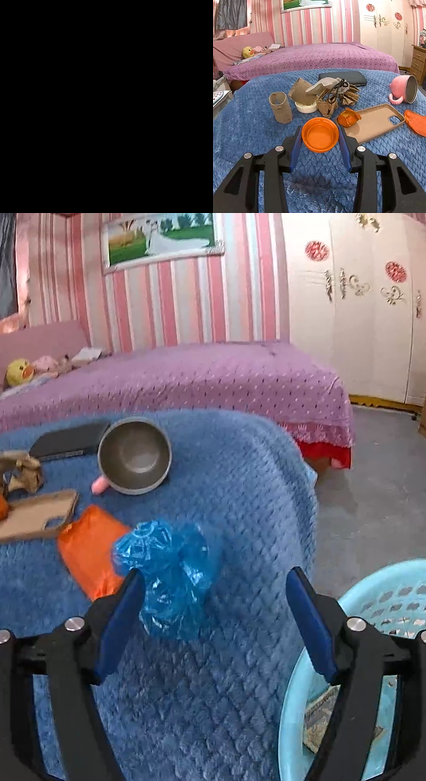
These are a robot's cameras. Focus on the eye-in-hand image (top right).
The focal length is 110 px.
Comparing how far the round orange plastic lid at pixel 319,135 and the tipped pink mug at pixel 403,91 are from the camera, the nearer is the round orange plastic lid.
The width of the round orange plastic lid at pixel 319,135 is 4 centimetres.
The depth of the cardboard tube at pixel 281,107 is 19 centimetres.
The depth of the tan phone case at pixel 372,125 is 19 centimetres.
